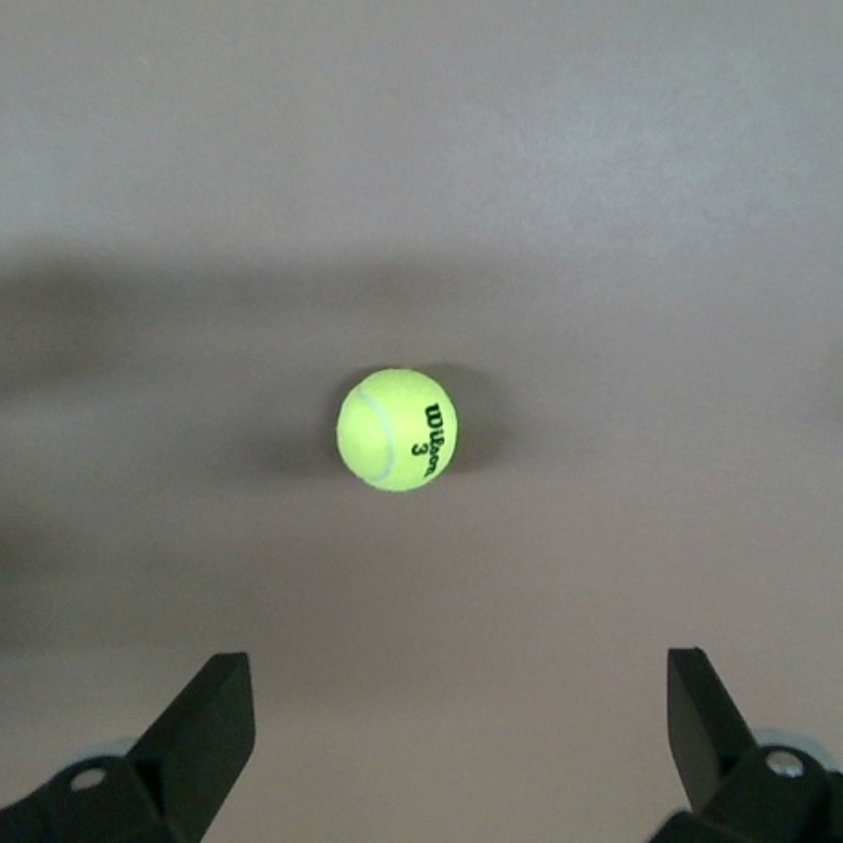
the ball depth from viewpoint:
37.2 cm
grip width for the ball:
6.7 cm
